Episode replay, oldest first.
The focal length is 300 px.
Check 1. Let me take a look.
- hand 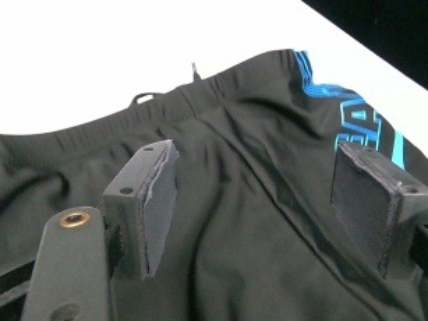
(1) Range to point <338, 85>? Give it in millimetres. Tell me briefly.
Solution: The camera sees point <338, 85> at a depth of 346 mm.
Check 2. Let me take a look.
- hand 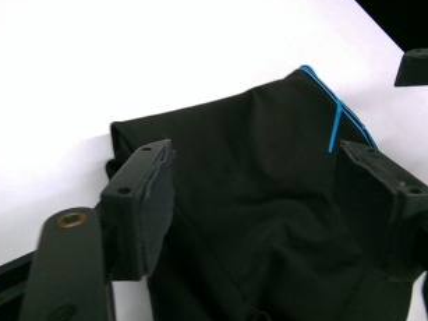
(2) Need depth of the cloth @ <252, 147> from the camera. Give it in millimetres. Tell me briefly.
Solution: From the lens, the cloth @ <252, 147> is about 202 mm away.
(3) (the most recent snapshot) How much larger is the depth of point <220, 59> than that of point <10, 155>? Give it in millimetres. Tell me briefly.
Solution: From the viewpoint, point <220, 59> is farther than point <10, 155> by approximately 102 mm.
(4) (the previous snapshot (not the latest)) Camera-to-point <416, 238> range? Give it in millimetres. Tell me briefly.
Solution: Looking through the camera, point <416, 238> is about 68 mm away.
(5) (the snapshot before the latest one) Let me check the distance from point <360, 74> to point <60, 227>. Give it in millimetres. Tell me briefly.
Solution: Going straight from point <360, 74> to point <60, 227> covers 398 mm.
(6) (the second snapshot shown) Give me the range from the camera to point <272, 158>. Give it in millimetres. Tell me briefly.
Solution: The range from the camera to point <272, 158> is 205 mm.
